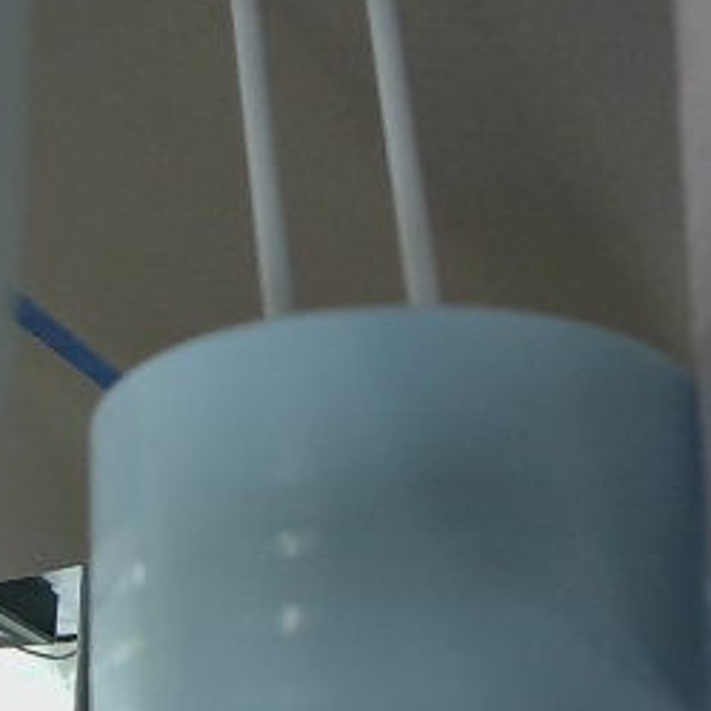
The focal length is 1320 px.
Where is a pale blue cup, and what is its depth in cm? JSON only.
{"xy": [392, 535], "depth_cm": 10.1}
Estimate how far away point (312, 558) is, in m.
0.102
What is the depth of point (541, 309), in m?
0.346
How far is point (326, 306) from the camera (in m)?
0.344
